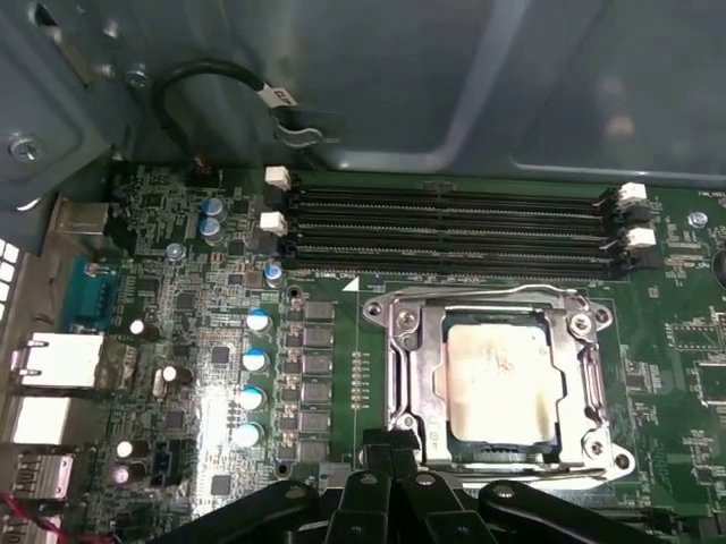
Is the green motherboard located at (194, 295) at a shallower depth than the case wall located at (454, 79)?
nope
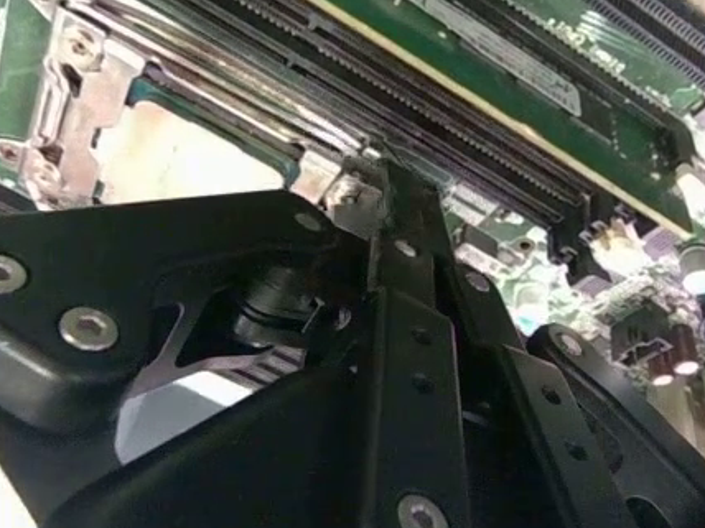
Is the cpu located at (180, 153) at a shallower depth than the point at (608, 132)?
nope
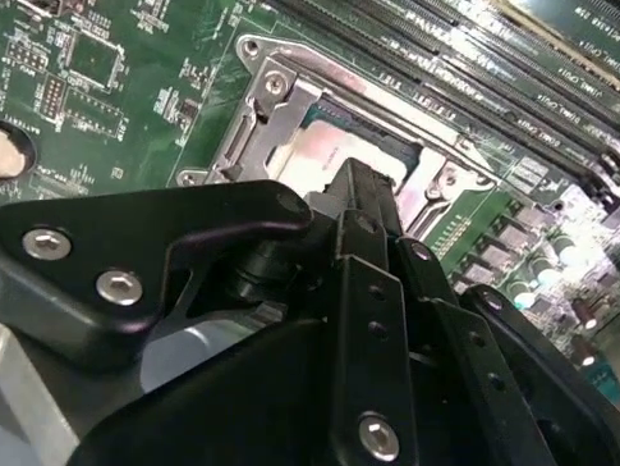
Is the point at (354, 206) at a shallower depth than the cpu located at (334, 149)?
yep
